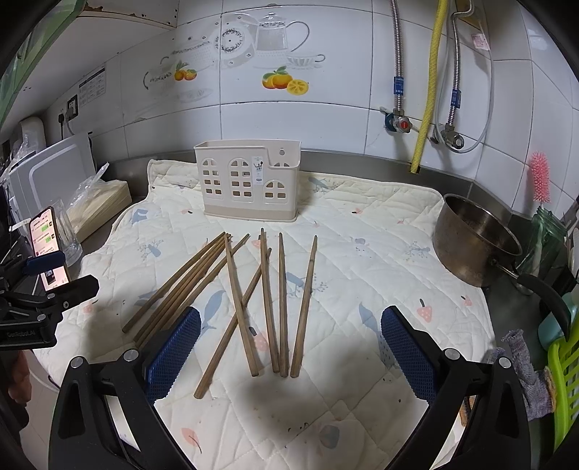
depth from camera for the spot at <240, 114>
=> ~432 millimetres.
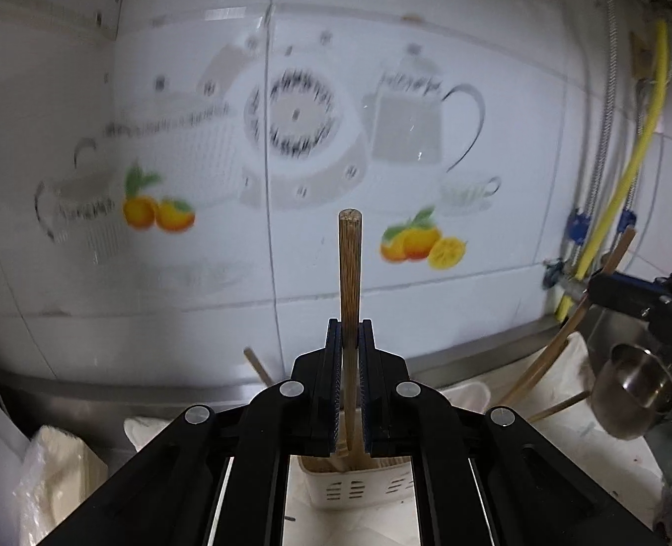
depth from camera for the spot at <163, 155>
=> ~195 millimetres.
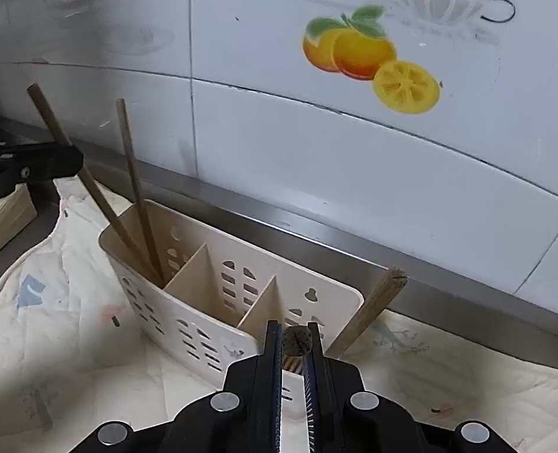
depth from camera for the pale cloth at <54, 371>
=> ~304 millimetres.
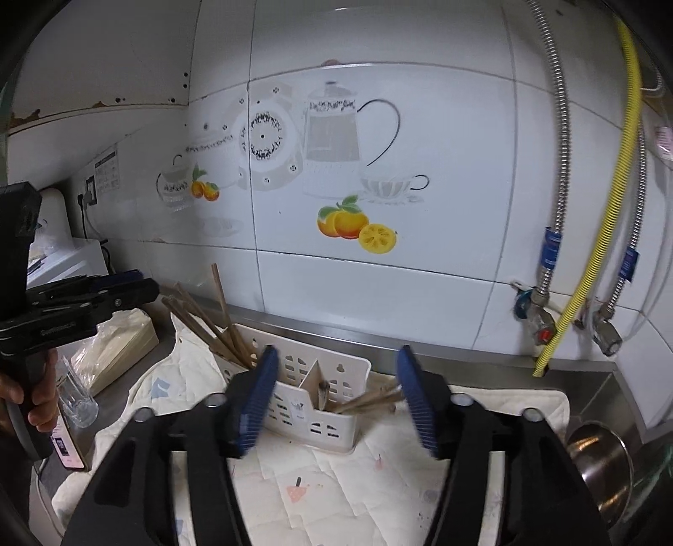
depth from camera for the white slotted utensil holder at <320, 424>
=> ~275 millimetres.
